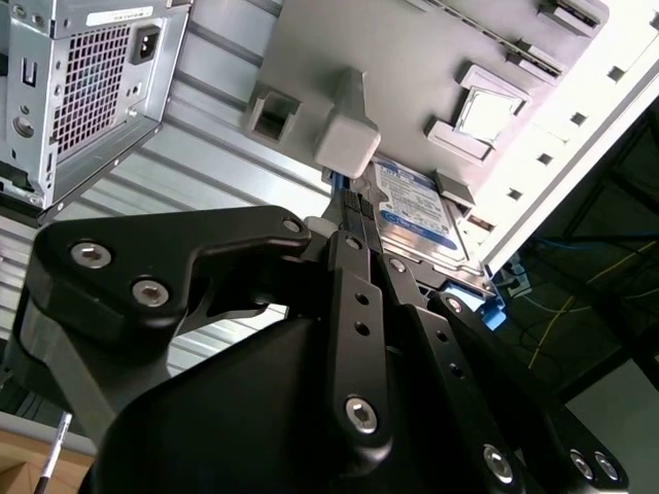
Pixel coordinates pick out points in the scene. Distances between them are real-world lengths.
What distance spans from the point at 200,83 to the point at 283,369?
321 mm

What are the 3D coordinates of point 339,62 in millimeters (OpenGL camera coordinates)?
(9, 144, -319)

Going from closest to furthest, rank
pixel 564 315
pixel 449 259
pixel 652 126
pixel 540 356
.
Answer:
pixel 449 259, pixel 652 126, pixel 564 315, pixel 540 356

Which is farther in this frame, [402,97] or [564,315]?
[564,315]

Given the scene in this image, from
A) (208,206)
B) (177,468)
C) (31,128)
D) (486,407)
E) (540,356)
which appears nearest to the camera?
(177,468)

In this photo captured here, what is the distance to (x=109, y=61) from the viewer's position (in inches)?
9.70

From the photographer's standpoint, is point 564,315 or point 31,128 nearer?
point 31,128

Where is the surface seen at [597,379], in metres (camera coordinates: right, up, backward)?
(1.116, -0.556, -1.668)

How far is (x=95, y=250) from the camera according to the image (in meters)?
0.073

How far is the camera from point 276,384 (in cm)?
7.2

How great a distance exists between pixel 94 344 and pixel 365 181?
24.0 centimetres

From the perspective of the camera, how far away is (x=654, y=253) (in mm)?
1343

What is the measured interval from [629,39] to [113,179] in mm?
453

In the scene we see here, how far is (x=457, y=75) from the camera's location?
31.8 cm

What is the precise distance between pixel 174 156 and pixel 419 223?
236 millimetres

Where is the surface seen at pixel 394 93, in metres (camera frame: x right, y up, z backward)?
(0.054, 0.123, -0.328)

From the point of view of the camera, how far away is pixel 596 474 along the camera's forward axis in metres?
0.079

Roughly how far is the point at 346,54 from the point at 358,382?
0.299 metres

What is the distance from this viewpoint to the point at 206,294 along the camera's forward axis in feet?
0.313

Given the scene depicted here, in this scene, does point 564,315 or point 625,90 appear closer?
point 625,90

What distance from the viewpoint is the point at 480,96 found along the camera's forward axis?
31.5cm

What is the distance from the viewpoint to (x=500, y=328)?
61.63 inches

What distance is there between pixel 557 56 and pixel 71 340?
36.3 centimetres
